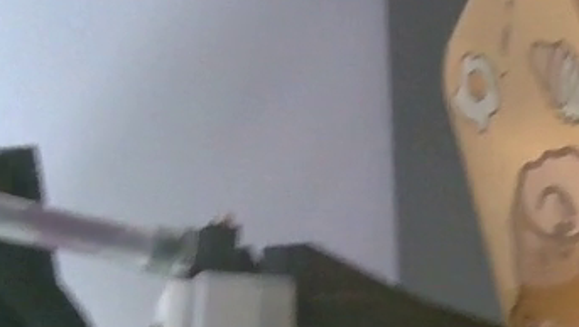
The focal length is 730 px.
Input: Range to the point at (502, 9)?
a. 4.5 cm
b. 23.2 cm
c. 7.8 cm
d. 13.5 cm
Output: b
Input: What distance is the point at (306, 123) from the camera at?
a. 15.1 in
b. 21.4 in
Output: b
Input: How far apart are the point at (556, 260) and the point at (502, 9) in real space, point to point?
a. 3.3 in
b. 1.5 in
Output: a
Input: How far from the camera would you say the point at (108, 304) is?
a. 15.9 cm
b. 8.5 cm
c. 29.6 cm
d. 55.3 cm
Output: d
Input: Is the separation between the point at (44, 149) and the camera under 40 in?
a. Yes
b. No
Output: a
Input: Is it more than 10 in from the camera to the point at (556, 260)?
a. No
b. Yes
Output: a
